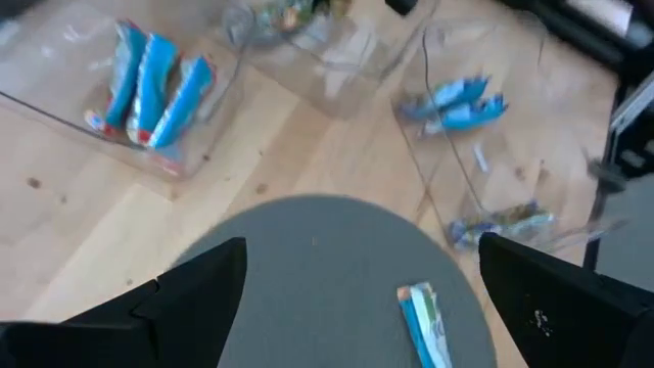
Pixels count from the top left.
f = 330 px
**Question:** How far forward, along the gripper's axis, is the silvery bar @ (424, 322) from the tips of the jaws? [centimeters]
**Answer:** About 17.5 cm.

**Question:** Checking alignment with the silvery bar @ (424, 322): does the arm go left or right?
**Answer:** Right.

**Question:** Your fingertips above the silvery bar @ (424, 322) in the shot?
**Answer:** Yes.

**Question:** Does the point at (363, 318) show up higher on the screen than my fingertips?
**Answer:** No.

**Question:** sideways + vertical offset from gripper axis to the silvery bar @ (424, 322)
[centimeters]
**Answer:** 8.7 cm right and 19.1 cm down.

